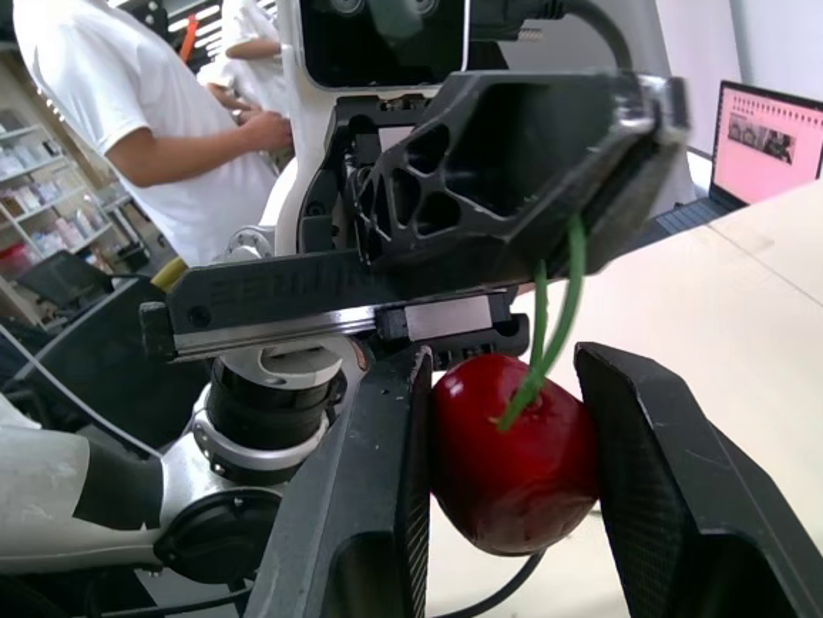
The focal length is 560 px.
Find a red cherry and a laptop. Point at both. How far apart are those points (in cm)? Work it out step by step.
Red cherry: at (517, 487), depth ≈ 7.7 cm
Laptop: at (771, 134), depth ≈ 85.7 cm
Offset across the image ≈ 57.0 cm
Depth offset = 85.7 − 7.7 = 78.0 cm
Straight-line distance = √(offset across the image² + depth offset²) = √(57.0² + 78.0²) = 96.6 cm
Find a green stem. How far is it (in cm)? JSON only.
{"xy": [530, 390], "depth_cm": 8.2}
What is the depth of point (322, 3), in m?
0.128
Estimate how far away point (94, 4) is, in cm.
98.4
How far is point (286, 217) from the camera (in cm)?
14.4
